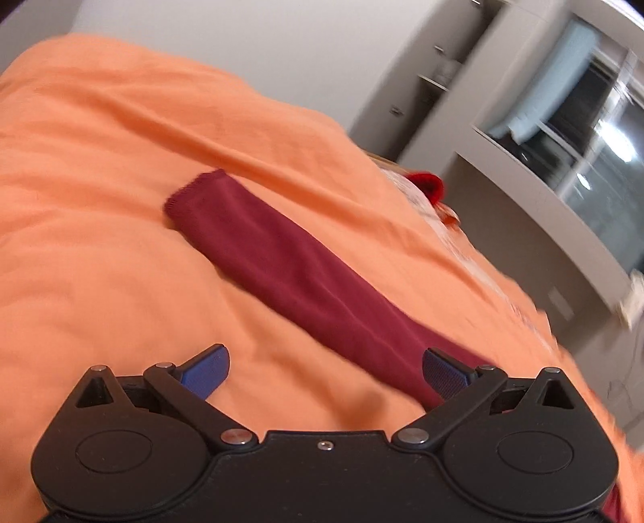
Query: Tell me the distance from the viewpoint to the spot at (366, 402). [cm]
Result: 17.0 centimetres.
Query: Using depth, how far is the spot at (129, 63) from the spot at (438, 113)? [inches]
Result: 70.2 inches.
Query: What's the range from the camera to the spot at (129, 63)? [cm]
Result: 22.3 centimetres.
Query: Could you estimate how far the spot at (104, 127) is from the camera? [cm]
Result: 18.7 centimetres.
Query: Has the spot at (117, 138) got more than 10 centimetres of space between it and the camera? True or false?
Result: True.
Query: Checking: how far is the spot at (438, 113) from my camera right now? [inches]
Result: 61.2 inches.
